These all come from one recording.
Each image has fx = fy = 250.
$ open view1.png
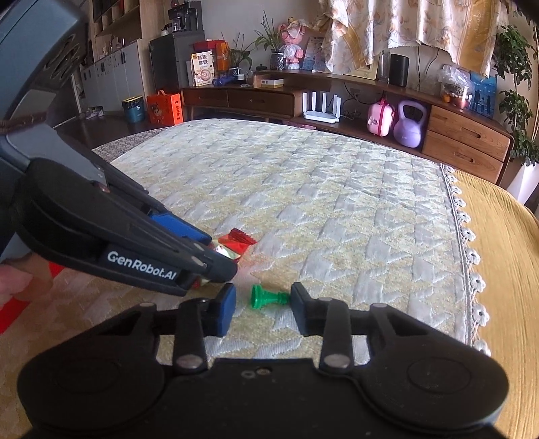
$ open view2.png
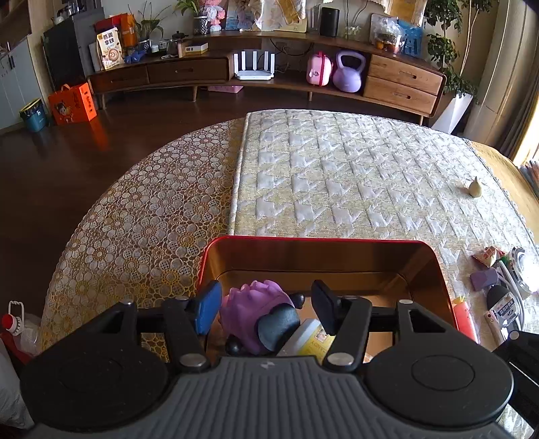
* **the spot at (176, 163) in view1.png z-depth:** 1.1 feet.
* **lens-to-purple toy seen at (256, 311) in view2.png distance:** 0.5 feet.
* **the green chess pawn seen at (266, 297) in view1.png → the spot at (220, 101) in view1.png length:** 6.5 feet.
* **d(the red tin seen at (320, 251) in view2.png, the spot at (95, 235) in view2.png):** 0.9 feet.
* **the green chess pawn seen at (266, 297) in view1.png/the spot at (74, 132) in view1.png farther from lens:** The spot at (74, 132) in view1.png.
